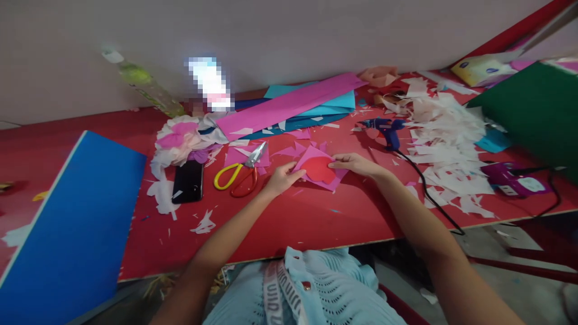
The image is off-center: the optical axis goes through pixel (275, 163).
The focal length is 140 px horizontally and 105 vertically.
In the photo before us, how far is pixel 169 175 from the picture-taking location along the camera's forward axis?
1.278 feet

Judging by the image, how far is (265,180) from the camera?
370mm

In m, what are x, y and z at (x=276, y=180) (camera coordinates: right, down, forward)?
(0.002, 0.047, 0.303)

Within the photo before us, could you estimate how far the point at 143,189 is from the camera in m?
0.375

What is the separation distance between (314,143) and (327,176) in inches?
5.48

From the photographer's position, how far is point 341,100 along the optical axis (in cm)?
43.8

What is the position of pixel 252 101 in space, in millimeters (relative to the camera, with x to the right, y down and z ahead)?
(-74, -266, 450)

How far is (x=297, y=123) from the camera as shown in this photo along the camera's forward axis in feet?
1.441

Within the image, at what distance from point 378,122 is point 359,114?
0.385 feet

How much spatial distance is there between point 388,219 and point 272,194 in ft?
0.878

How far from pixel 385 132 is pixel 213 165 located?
470 millimetres

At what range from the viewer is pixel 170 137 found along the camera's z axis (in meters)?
0.387

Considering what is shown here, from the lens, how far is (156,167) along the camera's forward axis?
37.3cm

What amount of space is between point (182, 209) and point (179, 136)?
253 millimetres

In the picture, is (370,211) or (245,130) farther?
(245,130)

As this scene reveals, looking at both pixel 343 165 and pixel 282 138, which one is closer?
pixel 343 165

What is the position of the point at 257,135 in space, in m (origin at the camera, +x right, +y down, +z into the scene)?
(-0.056, -0.119, 0.432)

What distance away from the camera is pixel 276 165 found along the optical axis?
0.383m

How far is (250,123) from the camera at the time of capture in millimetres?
435

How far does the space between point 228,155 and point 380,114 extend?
19.72 inches

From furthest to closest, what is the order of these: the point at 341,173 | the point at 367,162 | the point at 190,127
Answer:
the point at 190,127, the point at 341,173, the point at 367,162

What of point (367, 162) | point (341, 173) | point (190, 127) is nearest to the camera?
point (367, 162)
